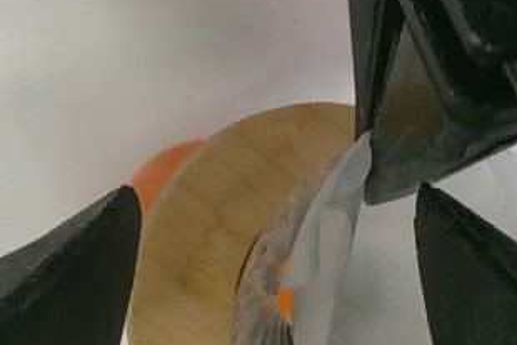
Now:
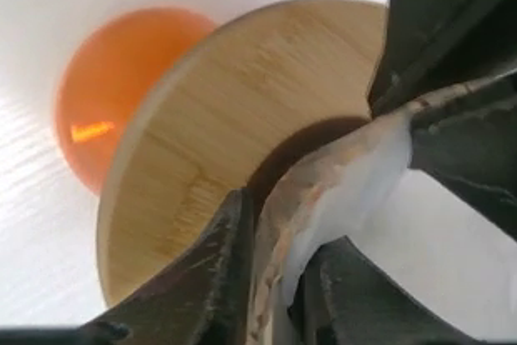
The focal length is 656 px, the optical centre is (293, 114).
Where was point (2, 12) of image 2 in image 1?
[98, 112]
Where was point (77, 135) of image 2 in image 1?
hidden
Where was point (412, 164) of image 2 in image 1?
moved
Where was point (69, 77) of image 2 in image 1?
[144, 170]
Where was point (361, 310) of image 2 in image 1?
on the gripper
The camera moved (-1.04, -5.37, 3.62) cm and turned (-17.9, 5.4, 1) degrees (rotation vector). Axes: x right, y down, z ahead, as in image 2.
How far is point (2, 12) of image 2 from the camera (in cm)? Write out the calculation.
In image 1: (98, 112)
Lens distortion: small
Without the rotation = (98, 112) rotated by (17.9, -5.4, -1) degrees = (14, -100)
Shift in y = -100 − 12 = -112 px
Pixels from centre = -100 − 114 = -214 px
Depth = (focal length × move down − pixels from centre × move ahead) ÷ shift = (656 × (-5.37) − (-214) × 3.62) ÷ (-112) = (-3522.72 − (-774.68)) ÷ (-112) = -2748.04 ÷ (-112) = 24.5 cm
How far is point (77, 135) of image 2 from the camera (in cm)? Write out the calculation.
In image 1: hidden, so can't triangulate
Depth ≈ 26.6 cm
